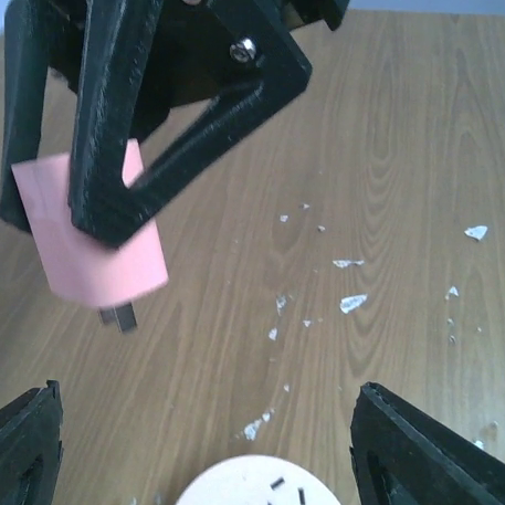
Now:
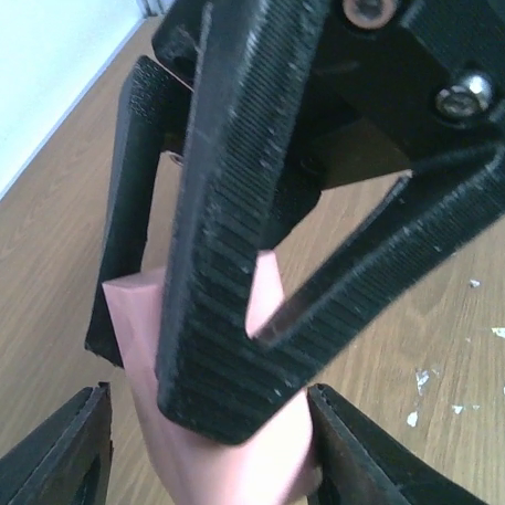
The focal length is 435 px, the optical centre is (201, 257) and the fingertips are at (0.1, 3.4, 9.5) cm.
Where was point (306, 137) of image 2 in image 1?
[156, 68]
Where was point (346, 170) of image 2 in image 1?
[183, 93]
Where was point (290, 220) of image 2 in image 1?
[149, 128]
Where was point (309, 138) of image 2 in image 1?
[159, 68]
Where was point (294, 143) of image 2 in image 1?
[148, 70]
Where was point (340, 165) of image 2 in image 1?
[180, 88]
